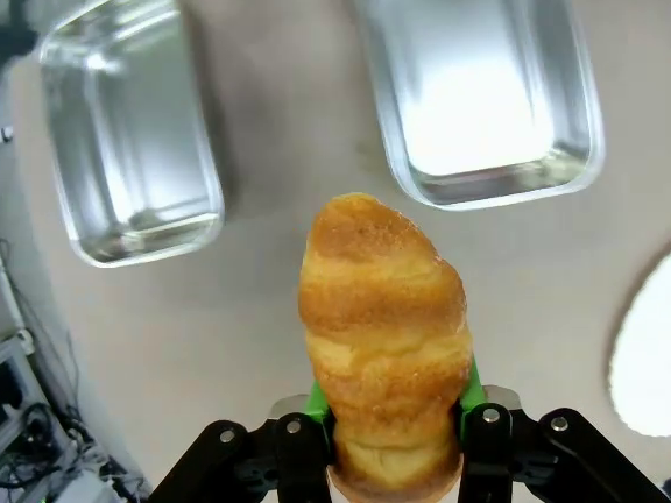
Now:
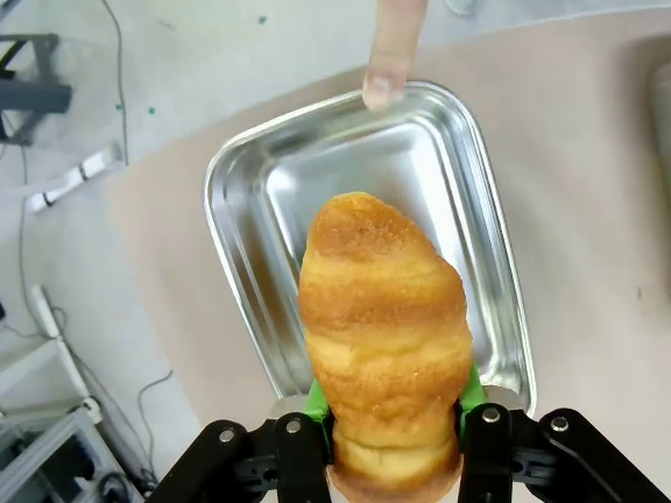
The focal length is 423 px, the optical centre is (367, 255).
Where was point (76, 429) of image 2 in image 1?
[8, 357]
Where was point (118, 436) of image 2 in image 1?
[47, 368]
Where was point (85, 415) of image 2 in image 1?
[18, 345]
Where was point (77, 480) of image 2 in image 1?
[5, 407]
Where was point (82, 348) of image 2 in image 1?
[21, 280]
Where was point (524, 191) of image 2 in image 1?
[253, 60]
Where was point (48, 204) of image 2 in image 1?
[5, 140]
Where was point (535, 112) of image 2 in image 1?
[267, 2]
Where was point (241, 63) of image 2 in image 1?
hidden
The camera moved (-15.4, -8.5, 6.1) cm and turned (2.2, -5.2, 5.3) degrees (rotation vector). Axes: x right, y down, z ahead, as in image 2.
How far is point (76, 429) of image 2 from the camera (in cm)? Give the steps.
Match in image 1: (8, 357)
Lens distortion: too large to triangulate
Estimated depth ≈ 123.6 cm
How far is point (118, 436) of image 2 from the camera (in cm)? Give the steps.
Match in image 1: (47, 368)
Lens distortion: too large to triangulate
Estimated depth ≈ 147.6 cm
